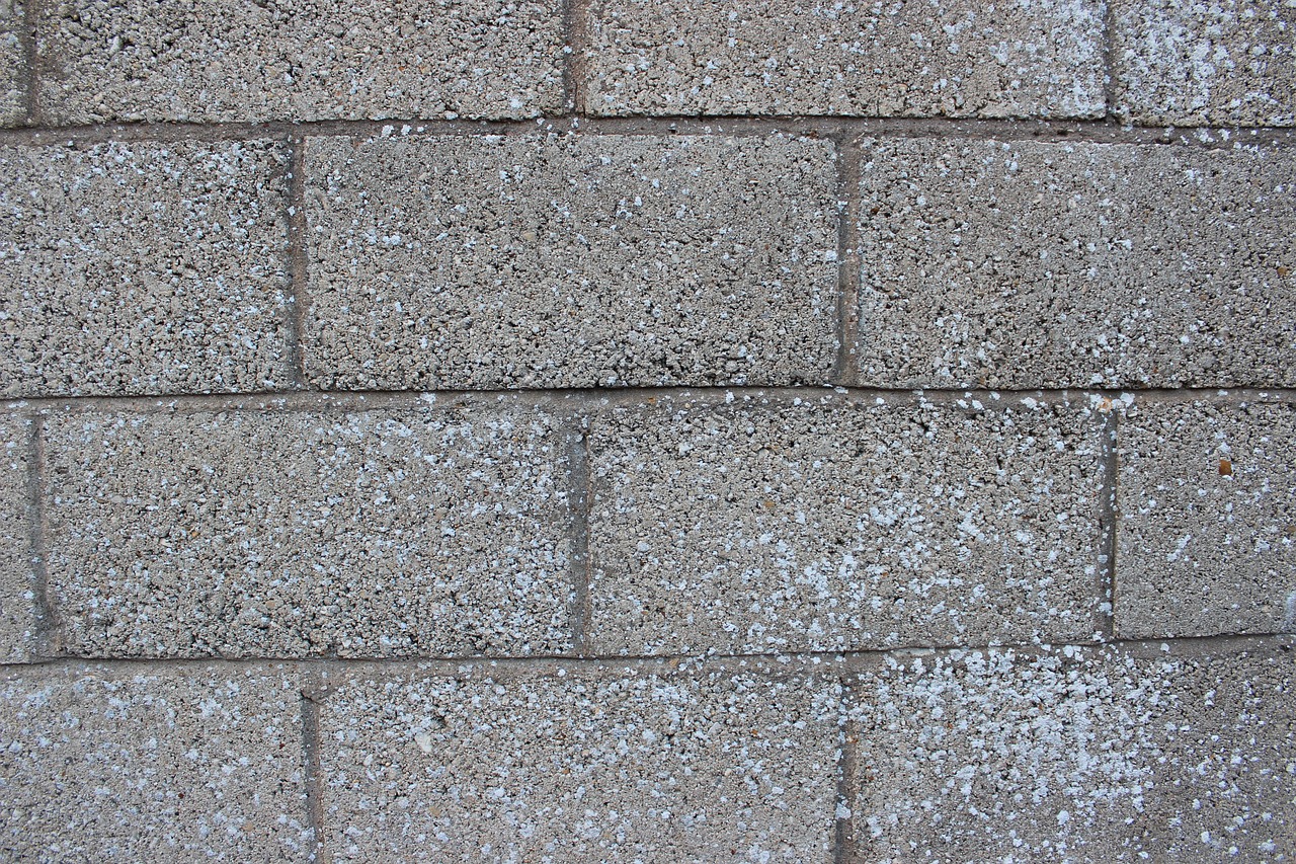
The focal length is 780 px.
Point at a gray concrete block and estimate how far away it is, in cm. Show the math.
Position in the image: (568, 259)
Endpoints: (311, 263), (836, 255)
Span in the image = √((836 - 311)² + (263 - 255)²) = 525 px
True span ≈ 39.5 cm
Distance from the camera = focal length · true span / span in the image = 780 · 39.5 / 525 = 58.7 cm
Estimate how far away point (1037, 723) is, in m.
0.608
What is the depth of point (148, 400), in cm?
59.6
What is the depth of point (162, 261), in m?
0.588
